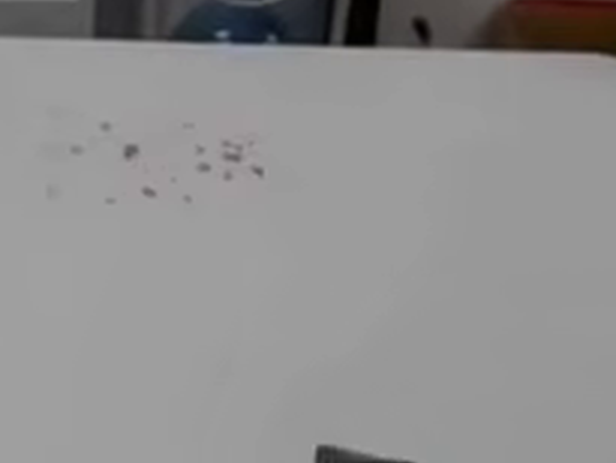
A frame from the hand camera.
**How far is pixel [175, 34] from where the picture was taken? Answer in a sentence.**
The depth of pixel [175, 34] is 186.5 cm.

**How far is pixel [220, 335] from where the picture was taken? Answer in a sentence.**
The depth of pixel [220, 335] is 41.3 cm.

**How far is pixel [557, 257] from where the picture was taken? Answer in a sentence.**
The depth of pixel [557, 257] is 49.7 cm.

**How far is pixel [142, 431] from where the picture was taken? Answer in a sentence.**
The depth of pixel [142, 431] is 36.1 cm.

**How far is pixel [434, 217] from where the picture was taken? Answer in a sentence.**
The depth of pixel [434, 217] is 51.4 cm.

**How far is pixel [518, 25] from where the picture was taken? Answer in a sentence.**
The depth of pixel [518, 25] is 208.0 cm.

